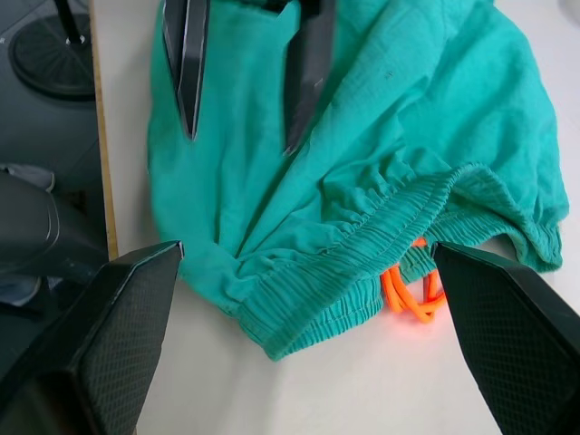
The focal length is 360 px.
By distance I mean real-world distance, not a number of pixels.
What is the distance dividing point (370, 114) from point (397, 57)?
0.038 m

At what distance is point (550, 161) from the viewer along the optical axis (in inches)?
9.03

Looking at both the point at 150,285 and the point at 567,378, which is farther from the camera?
the point at 150,285

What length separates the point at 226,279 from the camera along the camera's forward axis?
0.504 feet

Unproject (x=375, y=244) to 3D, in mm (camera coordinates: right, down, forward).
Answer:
(41, 14, 171)

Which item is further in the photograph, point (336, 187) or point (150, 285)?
point (336, 187)

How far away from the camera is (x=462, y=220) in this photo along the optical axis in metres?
0.203

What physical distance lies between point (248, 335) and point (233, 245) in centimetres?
4.2

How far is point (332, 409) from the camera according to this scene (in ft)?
0.531

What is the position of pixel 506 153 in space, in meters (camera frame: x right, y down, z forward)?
(0.135, -0.038, 0.219)

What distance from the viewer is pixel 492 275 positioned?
2.95 inches

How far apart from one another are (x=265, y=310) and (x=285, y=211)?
0.050m

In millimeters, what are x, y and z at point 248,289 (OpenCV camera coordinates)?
(-18, 33, 156)

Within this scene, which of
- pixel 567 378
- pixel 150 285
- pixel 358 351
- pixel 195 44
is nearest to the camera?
pixel 567 378

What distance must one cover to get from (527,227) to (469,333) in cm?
15.2

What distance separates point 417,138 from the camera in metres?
0.219

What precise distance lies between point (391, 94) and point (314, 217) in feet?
0.280

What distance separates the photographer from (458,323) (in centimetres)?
8.9

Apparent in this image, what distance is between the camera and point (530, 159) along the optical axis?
0.717 feet

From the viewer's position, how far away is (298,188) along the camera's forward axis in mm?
181

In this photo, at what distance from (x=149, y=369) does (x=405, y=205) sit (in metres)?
0.144

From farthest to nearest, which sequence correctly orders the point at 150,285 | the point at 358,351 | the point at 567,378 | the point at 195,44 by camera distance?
the point at 358,351
the point at 195,44
the point at 150,285
the point at 567,378

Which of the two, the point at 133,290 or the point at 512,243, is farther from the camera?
the point at 512,243
